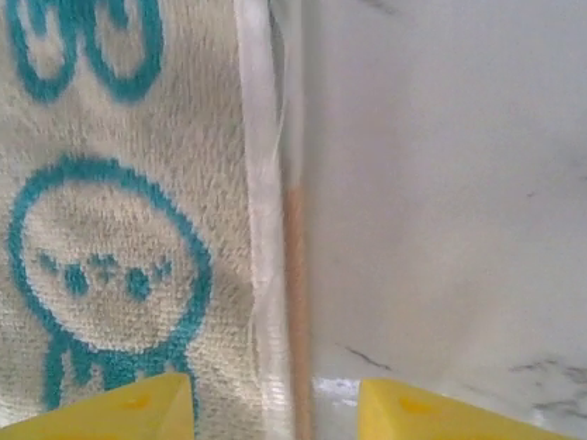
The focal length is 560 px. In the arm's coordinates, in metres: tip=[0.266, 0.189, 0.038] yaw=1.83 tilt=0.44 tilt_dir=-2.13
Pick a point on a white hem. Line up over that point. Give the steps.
White hem: pixel (252, 130)
Going straight down, the gripper lands at: (312, 348)
Offset right in the picture ≈ -0.013 m
Offset up in the picture ≈ 0.046 m
Picture right, in the arm's axes = (cos(yaw), sin(yaw)) = (cos(1.83), sin(1.83)) = (-0.256, 0.967)
Picture up, in the arm's axes = (-sin(yaw), cos(yaw)) = (-0.967, -0.256)
Move = offset right × picture right + offset up × picture up = -0.013 × (-0.256, 0.967) + 0.046 × (-0.967, -0.256) = (-0.041, -0.024) m
Goal = tip + move = (0.266, 0.189) + (-0.041, -0.024) = (0.225, 0.165) m
Length of the move = √((-0.041)² + (-0.024)²) = 0.048 m
Lined up before moving (within 0.02 m)? 0.048 ≥ 0.02, so no
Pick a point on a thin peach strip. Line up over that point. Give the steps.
Thin peach strip: pixel (297, 298)
Going straight down, the gripper lands at: (312, 348)
Offset right in the picture ≈ -0.003 m
Offset up in the picture ≈ 0.011 m
Picture right, in the arm's axes = (cos(yaw), sin(yaw)) = (cos(1.83), sin(1.83)) = (-0.256, 0.967)
Picture up, in the arm's axes = (-sin(yaw), cos(yaw)) = (-0.967, -0.256)
Move = offset right × picture right + offset up × picture up = -0.003 × (-0.256, 0.967) + 0.011 × (-0.967, -0.256) = (-0.010, -0.006) m
Goal = tip + move = (0.266, 0.189) + (-0.010, -0.006) = (0.256, 0.183) m
Length of the move = √((-0.010)² + (-0.006)²) = 0.012 m
Lined up before moving (within 0.02 m)? 0.012 < 0.02, so yes
